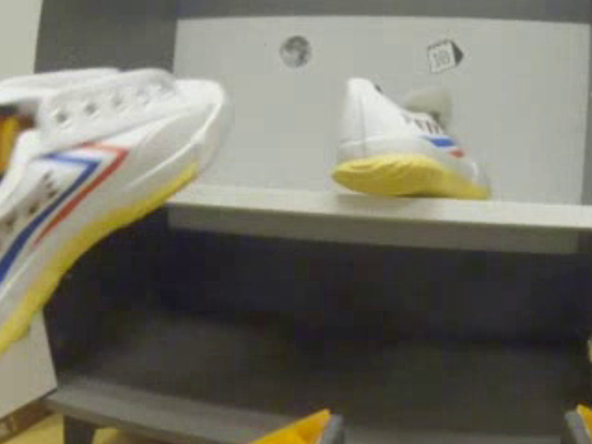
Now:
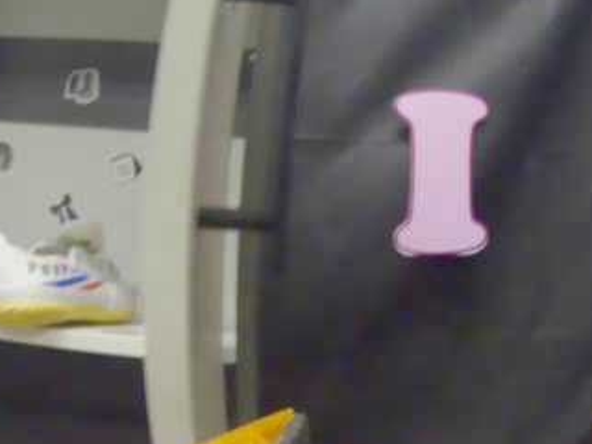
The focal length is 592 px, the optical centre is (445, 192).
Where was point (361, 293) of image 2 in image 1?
out of view
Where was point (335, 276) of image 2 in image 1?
out of view
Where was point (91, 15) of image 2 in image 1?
out of view
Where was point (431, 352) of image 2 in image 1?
out of view
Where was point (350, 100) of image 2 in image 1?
out of view
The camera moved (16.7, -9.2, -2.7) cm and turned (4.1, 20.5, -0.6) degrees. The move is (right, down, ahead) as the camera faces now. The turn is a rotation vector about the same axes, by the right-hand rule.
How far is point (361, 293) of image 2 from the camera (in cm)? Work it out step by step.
In image 1: out of view, so can't triangulate
Depth ≈ 95.3 cm
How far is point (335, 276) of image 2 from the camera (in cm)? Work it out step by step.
In image 1: out of view, so can't triangulate
Depth ≈ 94.1 cm
